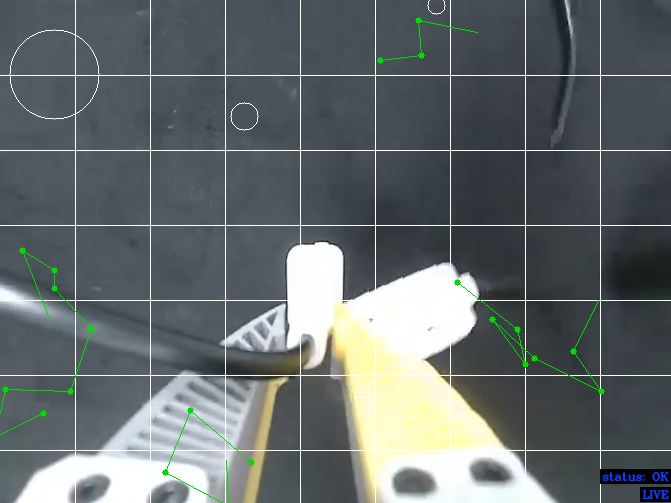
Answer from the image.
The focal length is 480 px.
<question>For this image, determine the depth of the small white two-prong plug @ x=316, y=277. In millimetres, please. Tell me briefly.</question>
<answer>Approximately 121 millimeters.</answer>
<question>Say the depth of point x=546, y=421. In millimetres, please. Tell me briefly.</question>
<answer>It's roughly 208 millimeters from the lens.</answer>
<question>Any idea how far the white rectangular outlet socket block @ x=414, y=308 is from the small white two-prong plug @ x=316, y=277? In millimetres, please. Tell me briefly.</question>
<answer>Roughly 73 millimeters.</answer>
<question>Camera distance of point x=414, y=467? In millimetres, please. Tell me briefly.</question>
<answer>Its depth is about 75 millimeters.</answer>
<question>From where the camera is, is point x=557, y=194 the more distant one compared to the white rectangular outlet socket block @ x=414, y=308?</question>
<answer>Yes</answer>
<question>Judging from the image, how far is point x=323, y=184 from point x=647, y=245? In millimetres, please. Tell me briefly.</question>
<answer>It comes to 155 millimeters.</answer>
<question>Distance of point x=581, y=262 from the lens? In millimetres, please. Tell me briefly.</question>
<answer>216 millimeters, roughly.</answer>
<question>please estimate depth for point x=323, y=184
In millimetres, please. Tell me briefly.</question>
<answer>Somewhere near 200 millimeters.</answer>
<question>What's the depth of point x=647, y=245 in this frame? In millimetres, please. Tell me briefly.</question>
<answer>I'd say 223 millimeters.</answer>
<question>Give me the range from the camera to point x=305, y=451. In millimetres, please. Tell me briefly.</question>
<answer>Maybe 190 millimeters.</answer>
